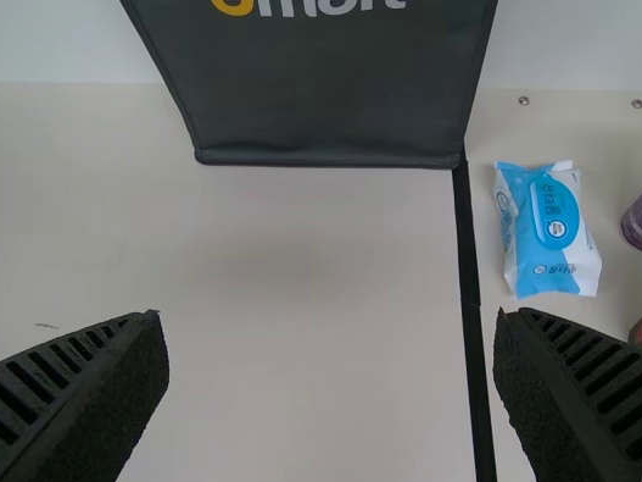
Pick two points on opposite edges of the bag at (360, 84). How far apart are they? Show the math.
Real size ≈ 28.8 cm
Endpoints: (167, 84), (475, 84)
Size in pixels = 475 − 167 = 308 px
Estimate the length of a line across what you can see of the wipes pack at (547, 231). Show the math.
Real size ≈ 12.5 cm
Endpoints: (539, 168), (556, 290)
Size in pixels = √((556 − 539)² + (290 − 168)²) = 123 px
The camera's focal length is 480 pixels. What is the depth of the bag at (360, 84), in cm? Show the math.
Distance from the camera = focal length × real size / size in pixels = 480 × 28.8 / 308 = 44.9 cm
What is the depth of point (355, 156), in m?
0.528
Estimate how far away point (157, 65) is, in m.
0.425
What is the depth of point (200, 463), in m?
0.408
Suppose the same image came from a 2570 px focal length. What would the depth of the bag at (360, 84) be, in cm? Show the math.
Distance from the camera = focal length × real size / size in pixels = 2570 × 28.8 / 308 = 240.3 cm
